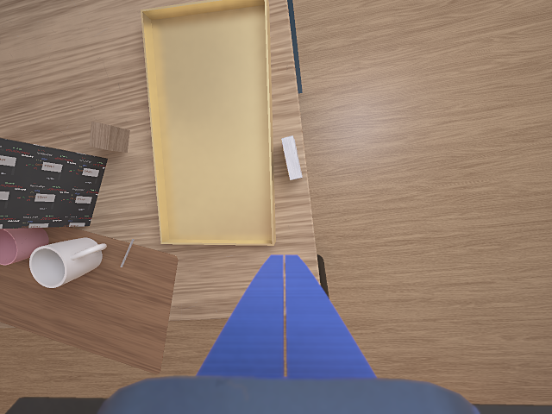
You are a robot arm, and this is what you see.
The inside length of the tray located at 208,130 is 367 millimeters.
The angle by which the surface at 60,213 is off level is 68 degrees.
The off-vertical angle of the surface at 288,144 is 90 degrees.
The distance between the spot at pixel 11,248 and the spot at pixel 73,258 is 182 millimeters.
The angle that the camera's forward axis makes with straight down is 11 degrees.
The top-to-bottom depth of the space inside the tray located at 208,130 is 21 millimeters.
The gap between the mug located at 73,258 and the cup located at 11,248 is 43 millimeters.
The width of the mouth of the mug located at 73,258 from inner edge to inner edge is 64 millimeters.
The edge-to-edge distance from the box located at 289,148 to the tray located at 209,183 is 18 millimeters.
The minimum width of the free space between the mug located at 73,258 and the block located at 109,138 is 162 millimeters.
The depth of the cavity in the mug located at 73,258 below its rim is 63 millimeters.
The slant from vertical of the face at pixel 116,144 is 0 degrees.
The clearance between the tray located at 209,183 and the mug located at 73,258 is 101 millimeters.
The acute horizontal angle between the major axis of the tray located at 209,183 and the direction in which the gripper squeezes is 89 degrees.
